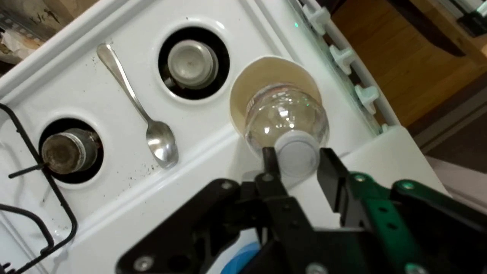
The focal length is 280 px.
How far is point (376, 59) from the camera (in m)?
1.226
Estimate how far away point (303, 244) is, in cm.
7.9
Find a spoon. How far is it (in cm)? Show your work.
Position in the image: (161, 141)
Edge pixels: (107, 44), (174, 164)
Span in pixels = √((174 - 107)² + (164 - 44)²) = 137 px
Real span ≈ 19.5 cm
Depth = focal length · real span / span in pixels = 280 · 19.5 / 137 = 39.9 cm
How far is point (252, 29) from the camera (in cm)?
37.8
